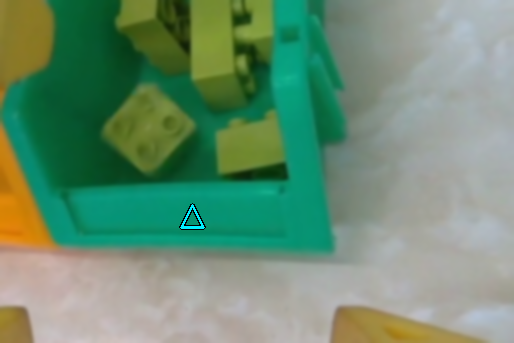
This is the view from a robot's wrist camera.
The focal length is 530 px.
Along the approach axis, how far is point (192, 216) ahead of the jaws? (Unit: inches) approx. 3.8 inches
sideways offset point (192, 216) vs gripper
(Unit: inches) 0.2 inches to the right
